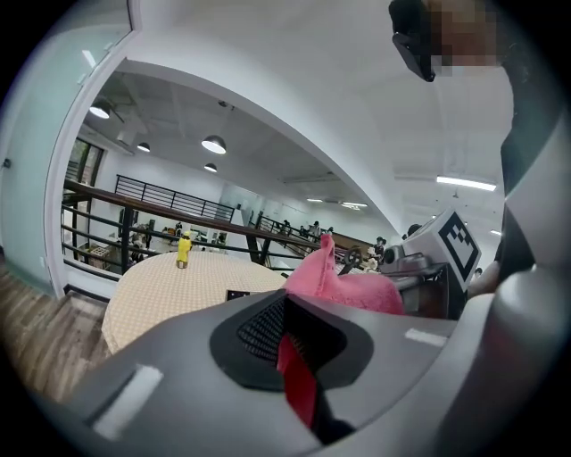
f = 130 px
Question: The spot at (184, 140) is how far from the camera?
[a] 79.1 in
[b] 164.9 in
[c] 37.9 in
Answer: b

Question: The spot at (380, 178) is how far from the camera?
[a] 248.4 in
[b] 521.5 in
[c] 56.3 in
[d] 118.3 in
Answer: d

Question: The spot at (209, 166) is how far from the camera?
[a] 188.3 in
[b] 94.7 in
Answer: a

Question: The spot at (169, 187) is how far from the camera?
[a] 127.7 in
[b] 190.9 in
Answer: b

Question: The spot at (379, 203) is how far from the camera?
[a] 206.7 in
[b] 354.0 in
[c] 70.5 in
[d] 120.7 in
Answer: d

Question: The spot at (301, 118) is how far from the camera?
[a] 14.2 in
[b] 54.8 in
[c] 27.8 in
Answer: b

